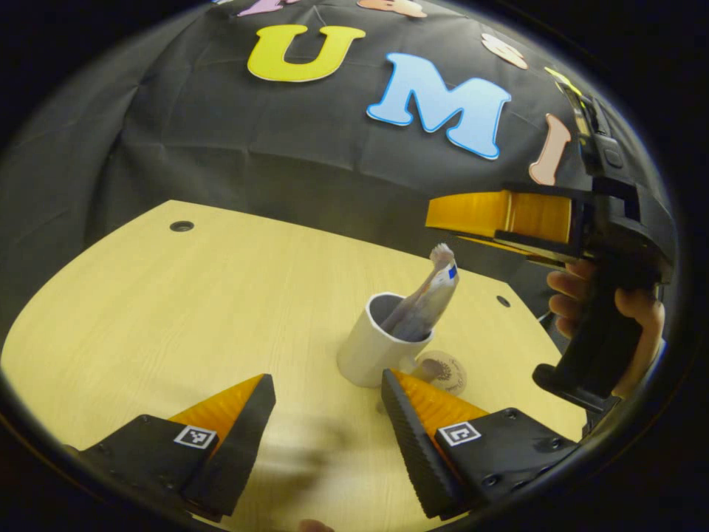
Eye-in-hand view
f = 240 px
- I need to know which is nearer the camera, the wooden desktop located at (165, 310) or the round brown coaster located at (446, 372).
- The wooden desktop.
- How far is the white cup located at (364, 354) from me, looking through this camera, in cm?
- About 23.8 cm.
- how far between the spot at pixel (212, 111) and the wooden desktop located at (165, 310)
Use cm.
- About 60.8 cm.
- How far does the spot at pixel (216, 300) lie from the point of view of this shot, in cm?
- About 31.0 cm.
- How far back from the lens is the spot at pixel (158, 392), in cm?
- About 15.1 cm.
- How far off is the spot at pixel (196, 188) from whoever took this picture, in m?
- About 0.553 m.
